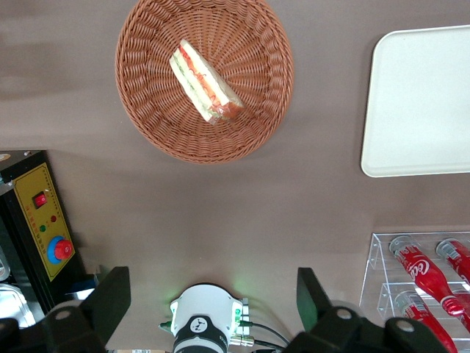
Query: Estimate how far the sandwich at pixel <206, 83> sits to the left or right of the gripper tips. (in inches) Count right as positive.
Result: -1.2
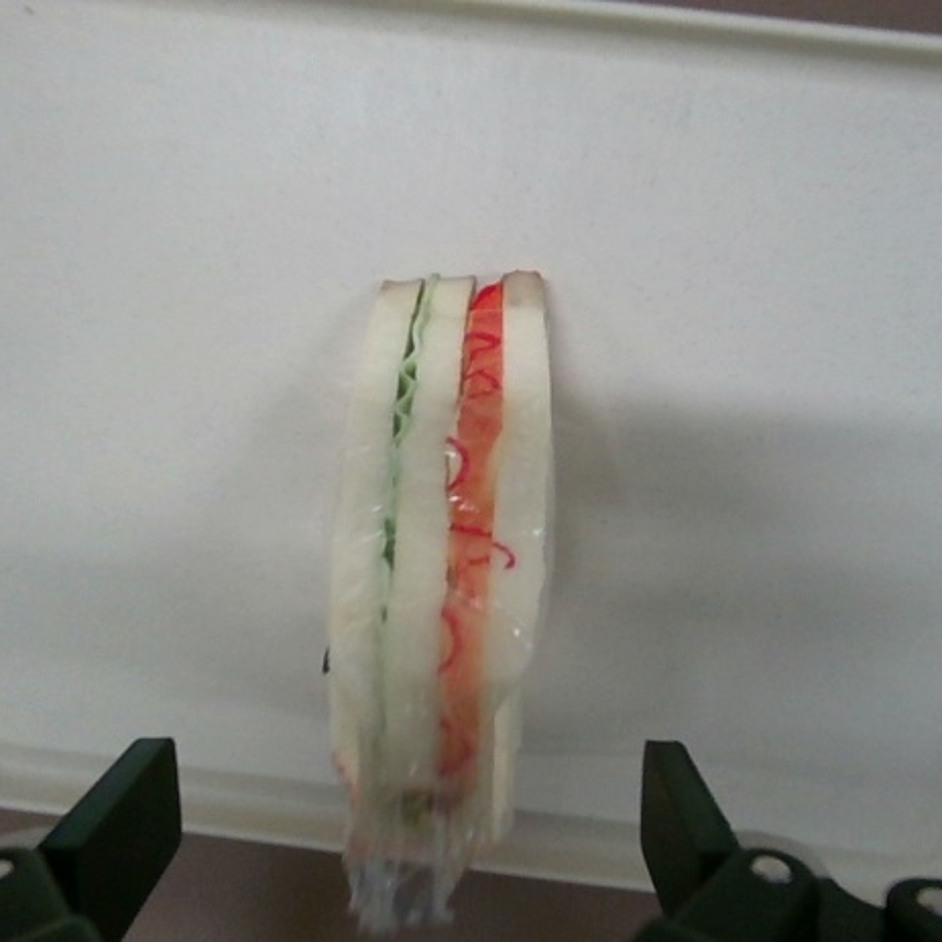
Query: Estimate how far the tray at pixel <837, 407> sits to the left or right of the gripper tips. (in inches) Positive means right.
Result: 4.6
